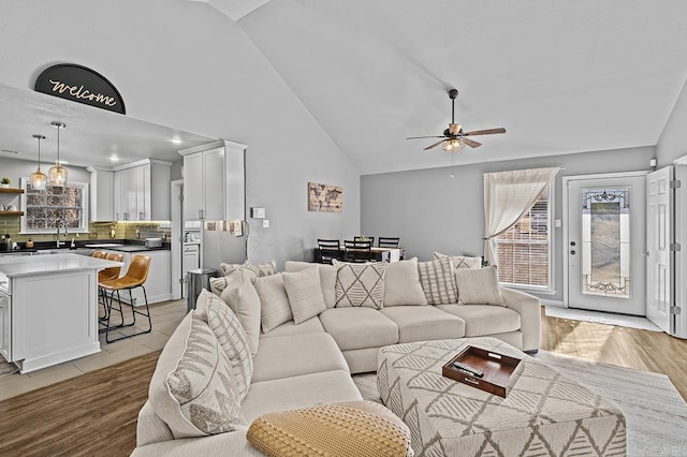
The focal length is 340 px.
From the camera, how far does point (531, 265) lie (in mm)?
5613

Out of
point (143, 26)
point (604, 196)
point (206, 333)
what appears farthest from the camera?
point (604, 196)

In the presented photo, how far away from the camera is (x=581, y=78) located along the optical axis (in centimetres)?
389

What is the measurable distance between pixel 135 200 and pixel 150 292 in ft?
5.61

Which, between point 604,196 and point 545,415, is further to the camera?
point 604,196

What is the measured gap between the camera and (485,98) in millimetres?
4484

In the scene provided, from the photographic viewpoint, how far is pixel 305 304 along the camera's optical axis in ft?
9.80

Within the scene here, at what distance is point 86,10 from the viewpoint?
3020 mm

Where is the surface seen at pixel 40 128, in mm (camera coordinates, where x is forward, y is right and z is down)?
(3775, -3393, -1123)

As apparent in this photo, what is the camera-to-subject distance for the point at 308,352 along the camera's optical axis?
225 centimetres

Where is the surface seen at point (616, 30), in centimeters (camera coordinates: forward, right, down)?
(330, 267, -194)

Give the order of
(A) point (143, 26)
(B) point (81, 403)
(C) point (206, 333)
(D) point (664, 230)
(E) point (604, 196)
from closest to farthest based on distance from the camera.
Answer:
(C) point (206, 333), (B) point (81, 403), (A) point (143, 26), (D) point (664, 230), (E) point (604, 196)

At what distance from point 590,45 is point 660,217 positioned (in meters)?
2.39

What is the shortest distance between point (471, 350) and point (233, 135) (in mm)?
3842

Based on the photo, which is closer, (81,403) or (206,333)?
(206,333)

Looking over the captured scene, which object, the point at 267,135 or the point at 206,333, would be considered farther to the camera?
the point at 267,135

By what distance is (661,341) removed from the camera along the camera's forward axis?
3.78 meters

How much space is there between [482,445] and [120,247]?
610 cm

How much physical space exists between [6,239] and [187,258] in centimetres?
275

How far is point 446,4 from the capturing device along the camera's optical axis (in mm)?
3457

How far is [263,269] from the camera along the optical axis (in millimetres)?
3303

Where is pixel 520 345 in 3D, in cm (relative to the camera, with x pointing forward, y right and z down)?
(329, 172, 114)

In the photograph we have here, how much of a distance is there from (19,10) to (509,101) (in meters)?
5.07
